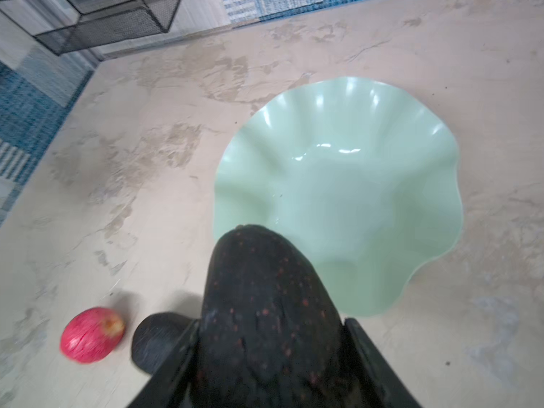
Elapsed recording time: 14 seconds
Question: How far apart are the fruit bowl at x=343, y=109 and pixel x=196, y=309 in real space, point to point (millimetres)? Just the number.
Answer: 274

Question: Compute the depth of the fruit bowl at x=343, y=109 in camera coordinates. Report lengths in millimetres. Just the number.
Answer: 272

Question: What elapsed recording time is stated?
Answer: 14 seconds

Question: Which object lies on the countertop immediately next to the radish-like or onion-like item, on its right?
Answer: A dark, rounded object lies immediately to its right.

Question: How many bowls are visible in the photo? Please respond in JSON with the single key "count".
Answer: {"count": 1}

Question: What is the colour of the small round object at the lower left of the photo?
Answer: The small round object at the lower left is pinkish red.

